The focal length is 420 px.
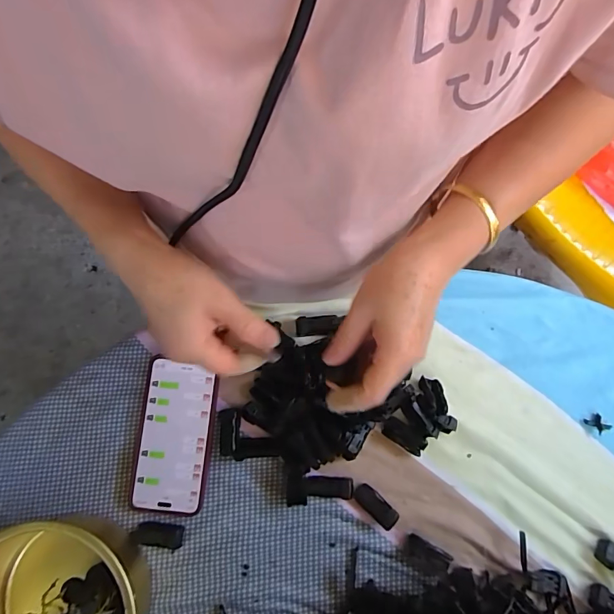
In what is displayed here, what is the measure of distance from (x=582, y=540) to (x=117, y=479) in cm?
48.6

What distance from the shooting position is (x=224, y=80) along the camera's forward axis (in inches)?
6.83

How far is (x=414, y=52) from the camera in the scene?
6.18 inches

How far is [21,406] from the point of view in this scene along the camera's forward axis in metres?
1.258

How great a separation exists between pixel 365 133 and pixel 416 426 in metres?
0.337

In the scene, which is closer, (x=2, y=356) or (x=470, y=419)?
(x=470, y=419)

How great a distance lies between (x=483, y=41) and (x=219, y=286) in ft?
0.682

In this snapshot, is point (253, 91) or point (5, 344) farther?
point (5, 344)

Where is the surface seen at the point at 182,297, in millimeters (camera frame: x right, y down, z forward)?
(-85, -7, 289)

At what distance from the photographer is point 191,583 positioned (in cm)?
42.8

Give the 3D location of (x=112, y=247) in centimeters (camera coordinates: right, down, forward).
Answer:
(-13.3, -4.0, 28.7)

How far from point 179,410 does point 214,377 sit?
0.049 m

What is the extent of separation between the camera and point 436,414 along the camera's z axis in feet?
1.379

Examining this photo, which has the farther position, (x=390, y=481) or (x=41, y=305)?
(x=41, y=305)

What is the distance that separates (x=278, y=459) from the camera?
44.6 centimetres

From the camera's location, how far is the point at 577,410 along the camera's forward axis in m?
0.452

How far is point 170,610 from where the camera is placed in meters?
0.424

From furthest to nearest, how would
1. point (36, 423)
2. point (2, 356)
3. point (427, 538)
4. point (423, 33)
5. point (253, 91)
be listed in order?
1. point (2, 356)
2. point (36, 423)
3. point (427, 538)
4. point (253, 91)
5. point (423, 33)

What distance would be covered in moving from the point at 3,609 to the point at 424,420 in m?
0.457

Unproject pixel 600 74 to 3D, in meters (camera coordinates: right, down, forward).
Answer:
(0.158, -0.125, 0.227)

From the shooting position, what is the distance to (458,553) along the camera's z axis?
1.398ft

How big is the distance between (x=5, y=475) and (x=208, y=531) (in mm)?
236

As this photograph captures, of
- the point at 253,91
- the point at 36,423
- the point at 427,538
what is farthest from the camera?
the point at 36,423
